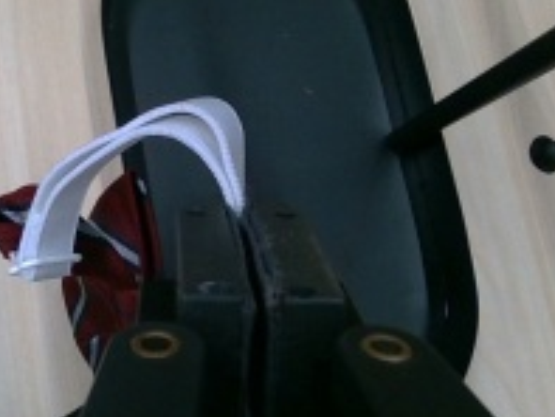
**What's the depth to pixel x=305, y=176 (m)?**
Roughly 0.327 m.

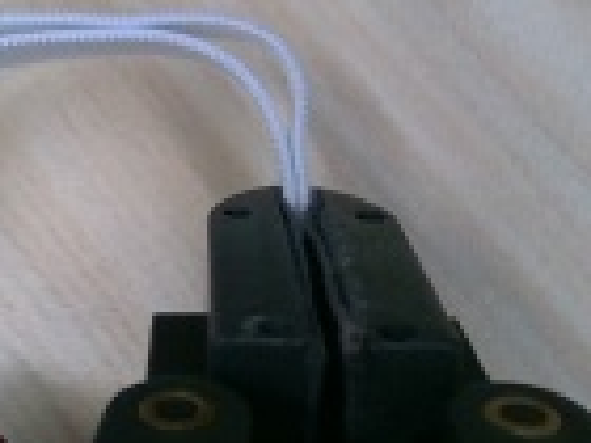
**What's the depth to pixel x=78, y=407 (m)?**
Roughly 0.122 m.

